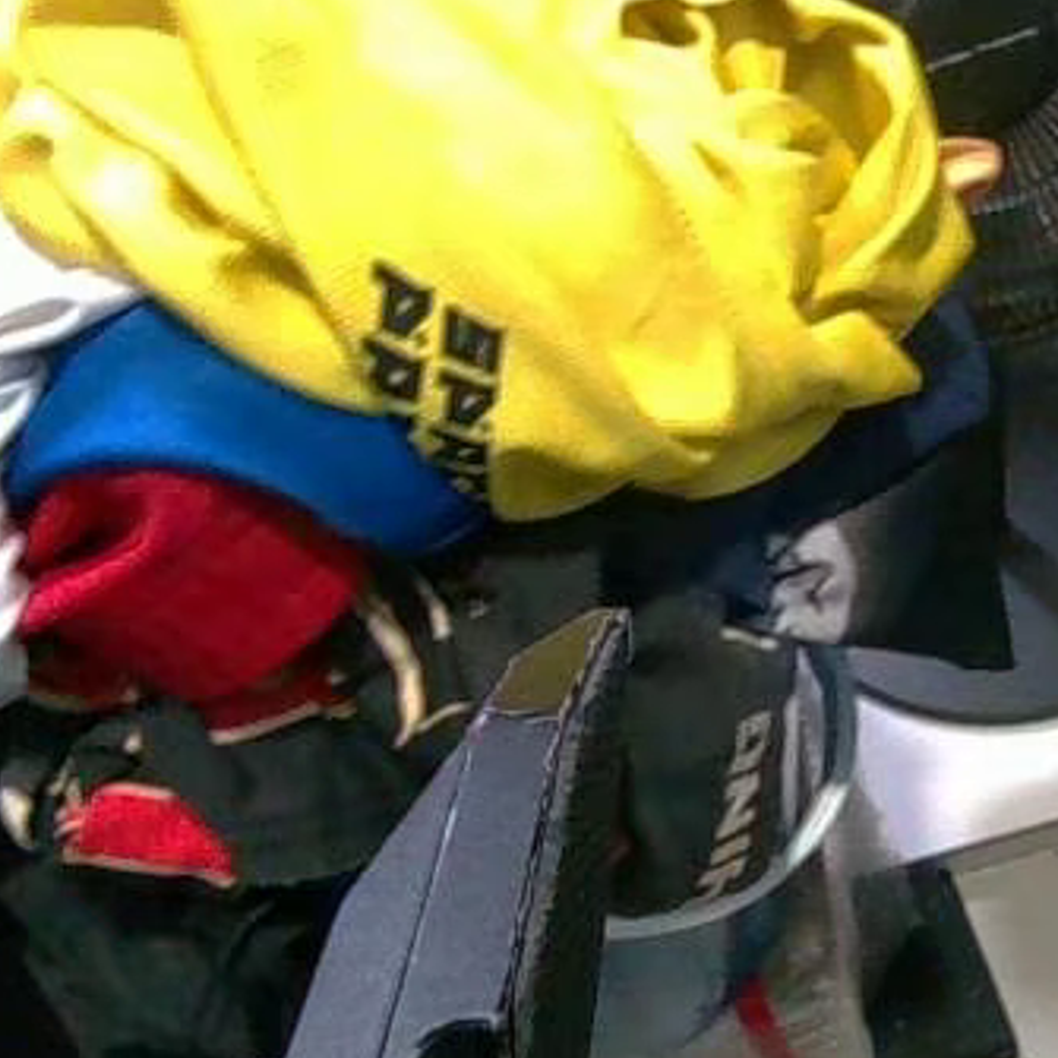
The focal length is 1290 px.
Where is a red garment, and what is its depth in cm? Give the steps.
Location: (184, 585)
Opposite edges: (25, 572), (352, 600)
Size in pixels = √((352 − 25)² + (600 − 572)²) = 328 px
True size ≈ 7.5 cm
Depth = focal length × true size ÷ size in pixels = 1290 × 7.5 ÷ 328 = 29.5 cm
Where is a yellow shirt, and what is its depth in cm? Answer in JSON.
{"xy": [519, 153], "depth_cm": 29.9}
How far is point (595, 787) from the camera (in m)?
0.092
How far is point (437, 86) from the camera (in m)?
0.299
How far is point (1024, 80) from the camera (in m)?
0.671
